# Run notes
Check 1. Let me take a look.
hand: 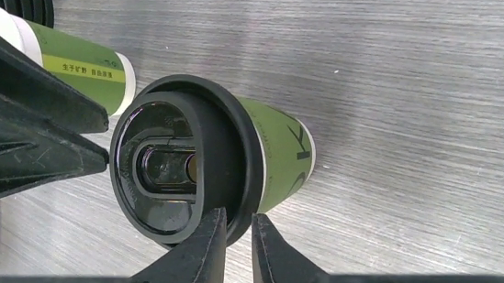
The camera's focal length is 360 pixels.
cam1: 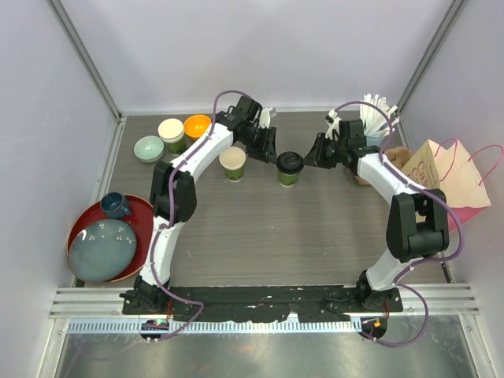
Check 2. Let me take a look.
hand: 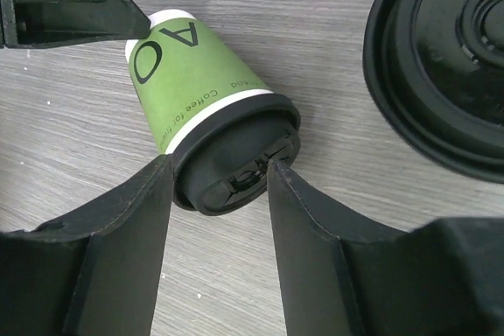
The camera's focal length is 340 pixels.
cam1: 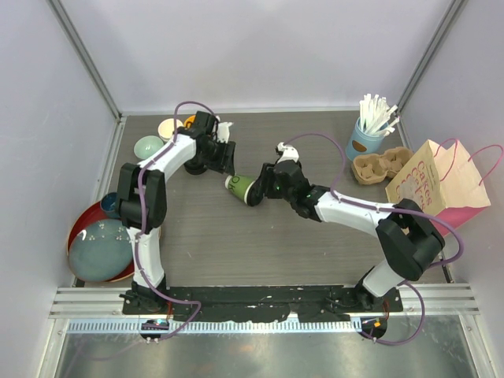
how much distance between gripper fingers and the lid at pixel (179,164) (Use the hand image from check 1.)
1.5 inches

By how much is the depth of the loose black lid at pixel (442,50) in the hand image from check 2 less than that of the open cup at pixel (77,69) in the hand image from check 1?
7.0 inches

